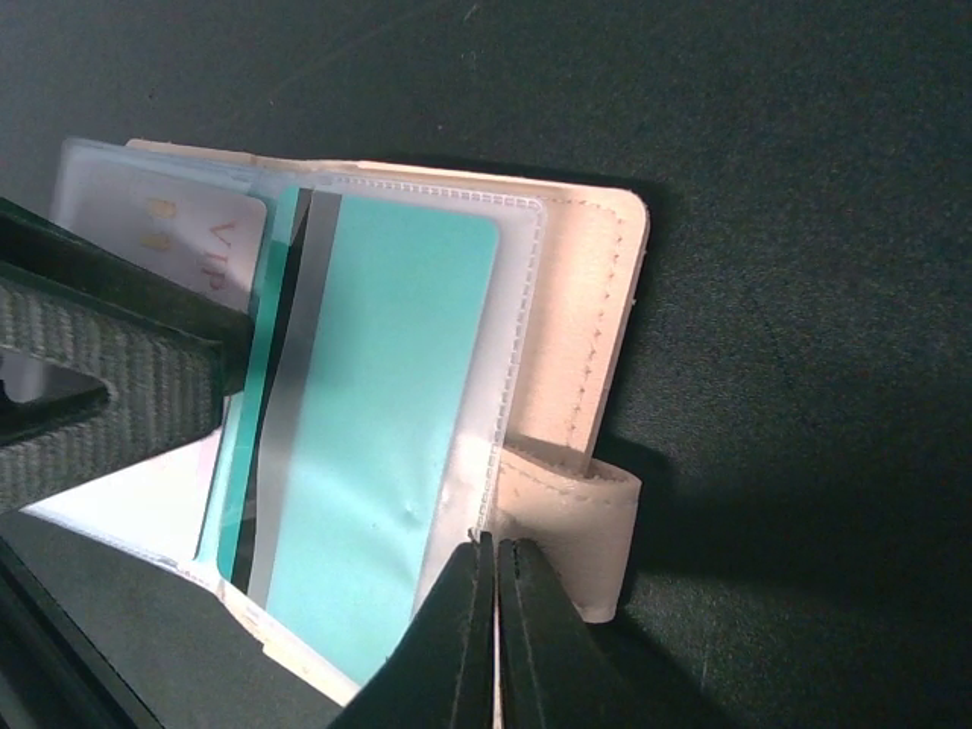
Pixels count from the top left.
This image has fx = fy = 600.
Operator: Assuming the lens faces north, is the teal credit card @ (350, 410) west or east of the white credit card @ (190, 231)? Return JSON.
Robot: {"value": "east"}
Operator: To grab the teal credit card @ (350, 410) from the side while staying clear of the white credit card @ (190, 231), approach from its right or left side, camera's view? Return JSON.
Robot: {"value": "right"}
